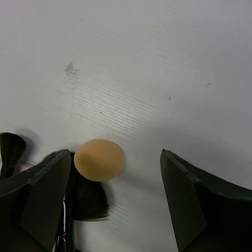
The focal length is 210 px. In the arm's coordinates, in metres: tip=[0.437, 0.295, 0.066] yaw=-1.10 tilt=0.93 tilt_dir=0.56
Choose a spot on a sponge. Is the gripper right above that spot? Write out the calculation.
Sponge: pixel (99, 160)
Spot straight below the gripper: (122, 150)
Offset right in the picture ~ -0.018 m
Offset up in the picture ~ -0.007 m
Picture right, in the arm's axes = (cos(yaw), sin(yaw)) = (cos(-1.10), sin(-1.10)) = (0.454, -0.891)
Picture up, in the arm's axes = (-sin(yaw), cos(yaw)) = (0.891, 0.454)
Move = offset right * picture right + offset up * picture up = -0.018 * (0.454, -0.891) + (-0.007) * (0.891, 0.454) = (-0.014, 0.013) m
Target = tip + move = (0.437, 0.295) + (-0.014, 0.013) = (0.423, 0.308) m
Length of the move = sqrt((-0.014)**2 + 0.013**2) = 0.019 m
Lined up (within 0.02 m)? 0.019 < 0.02, so yes
